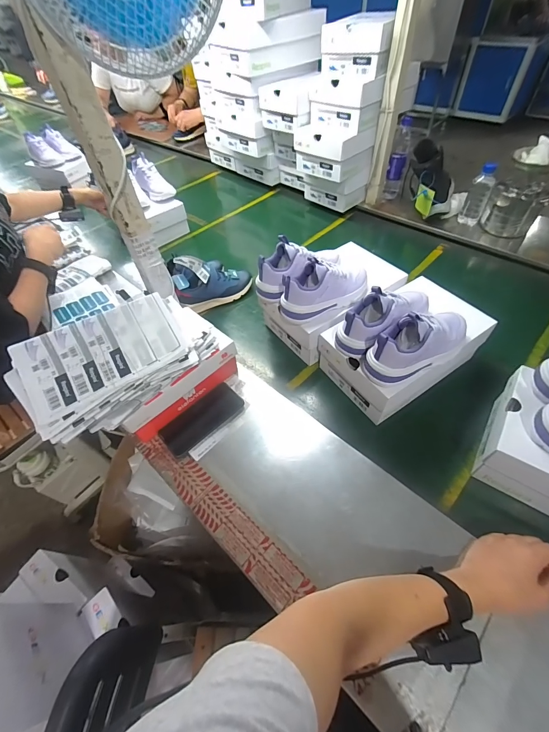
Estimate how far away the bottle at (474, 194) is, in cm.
96.8
